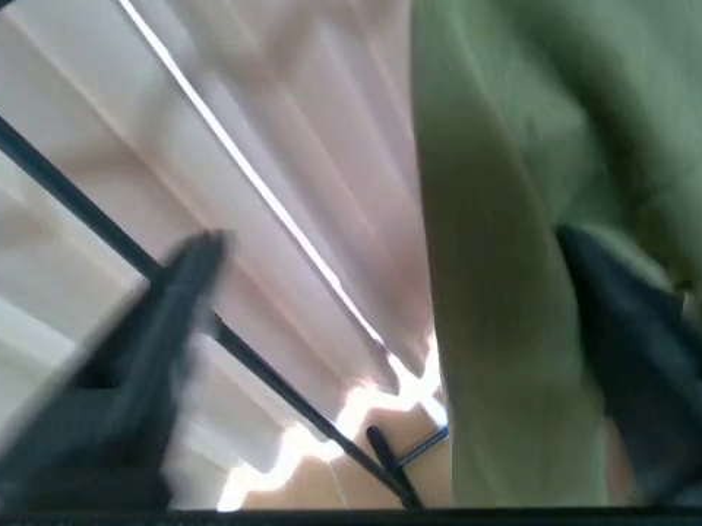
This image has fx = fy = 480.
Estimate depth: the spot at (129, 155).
26.8 inches
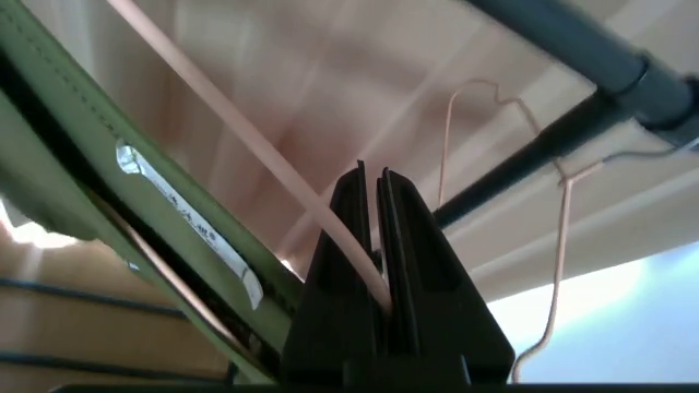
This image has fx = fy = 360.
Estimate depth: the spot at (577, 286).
37.9 inches
